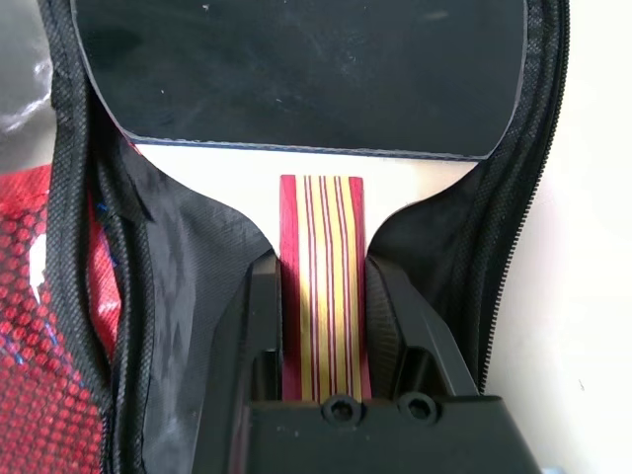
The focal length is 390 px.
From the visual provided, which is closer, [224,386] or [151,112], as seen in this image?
[224,386]

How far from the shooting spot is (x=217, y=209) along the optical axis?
134 mm

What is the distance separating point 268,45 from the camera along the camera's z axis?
0.390 ft

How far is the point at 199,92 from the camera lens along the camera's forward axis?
0.116 m

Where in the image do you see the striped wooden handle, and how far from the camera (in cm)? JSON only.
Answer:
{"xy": [321, 307], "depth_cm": 11.1}

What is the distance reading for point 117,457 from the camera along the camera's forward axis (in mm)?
127

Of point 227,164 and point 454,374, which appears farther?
point 227,164

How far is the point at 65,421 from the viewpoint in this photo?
0.428 ft

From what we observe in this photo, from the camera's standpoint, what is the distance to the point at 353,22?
12.2 centimetres

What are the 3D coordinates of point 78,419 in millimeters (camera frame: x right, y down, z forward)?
(-79, 62, 131)

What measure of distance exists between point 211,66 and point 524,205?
0.117 metres

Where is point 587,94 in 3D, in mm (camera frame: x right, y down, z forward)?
(102, -53, 142)

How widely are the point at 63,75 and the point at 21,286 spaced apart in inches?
2.83

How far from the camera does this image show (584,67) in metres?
0.142

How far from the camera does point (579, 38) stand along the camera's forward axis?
0.142 m

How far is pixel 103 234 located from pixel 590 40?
18.9 cm

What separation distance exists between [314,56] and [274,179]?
4.1 cm
